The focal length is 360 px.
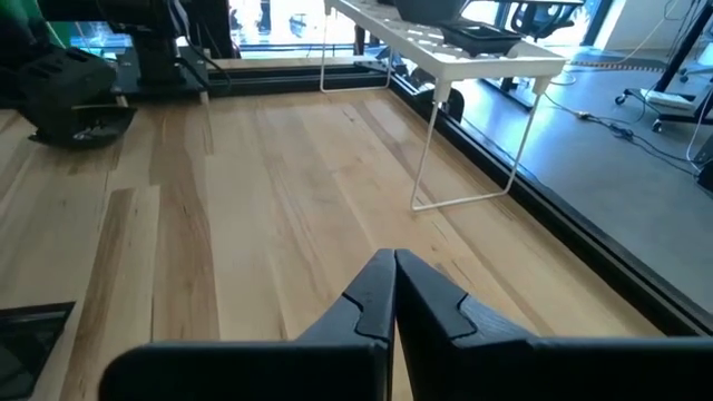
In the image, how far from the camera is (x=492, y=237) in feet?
1.160

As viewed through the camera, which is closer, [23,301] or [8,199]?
[23,301]

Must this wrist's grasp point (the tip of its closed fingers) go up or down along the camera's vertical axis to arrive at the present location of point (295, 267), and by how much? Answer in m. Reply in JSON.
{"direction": "down", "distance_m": 0.037}

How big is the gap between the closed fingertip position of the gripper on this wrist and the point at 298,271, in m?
0.203

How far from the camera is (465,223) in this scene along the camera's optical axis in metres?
0.368

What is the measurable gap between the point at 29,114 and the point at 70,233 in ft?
0.369

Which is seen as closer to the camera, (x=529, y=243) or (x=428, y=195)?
(x=529, y=243)

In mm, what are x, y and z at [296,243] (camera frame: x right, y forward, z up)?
(-59, 323, -37)

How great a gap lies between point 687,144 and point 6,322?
144.37 inches

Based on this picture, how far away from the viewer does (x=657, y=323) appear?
0.284 metres

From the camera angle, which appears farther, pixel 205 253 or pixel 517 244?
pixel 517 244

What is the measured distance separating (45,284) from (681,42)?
4.204m

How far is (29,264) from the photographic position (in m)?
0.276

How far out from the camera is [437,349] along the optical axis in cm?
6.5

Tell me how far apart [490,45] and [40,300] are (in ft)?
1.356

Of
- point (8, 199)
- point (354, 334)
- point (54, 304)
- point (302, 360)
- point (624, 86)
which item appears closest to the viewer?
point (302, 360)

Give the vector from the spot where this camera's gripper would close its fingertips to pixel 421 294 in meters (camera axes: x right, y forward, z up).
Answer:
(0.002, -0.034, -0.001)

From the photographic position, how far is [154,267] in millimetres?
286

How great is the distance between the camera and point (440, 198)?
39.9 centimetres

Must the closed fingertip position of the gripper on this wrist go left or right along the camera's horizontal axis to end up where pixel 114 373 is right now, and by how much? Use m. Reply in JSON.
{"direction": "left", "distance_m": 0.035}

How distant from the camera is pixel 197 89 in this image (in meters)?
0.519

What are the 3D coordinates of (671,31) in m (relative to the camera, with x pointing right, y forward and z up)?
(3.270, 3.797, 1.804)

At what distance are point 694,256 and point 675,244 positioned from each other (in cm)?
8.7

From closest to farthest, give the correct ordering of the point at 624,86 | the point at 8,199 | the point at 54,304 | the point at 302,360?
the point at 302,360 → the point at 54,304 → the point at 8,199 → the point at 624,86

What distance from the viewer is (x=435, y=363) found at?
6.7 cm

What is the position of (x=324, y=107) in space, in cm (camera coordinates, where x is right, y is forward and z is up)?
(-5.9, 56.1, 14.6)

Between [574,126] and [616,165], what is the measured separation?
567 millimetres
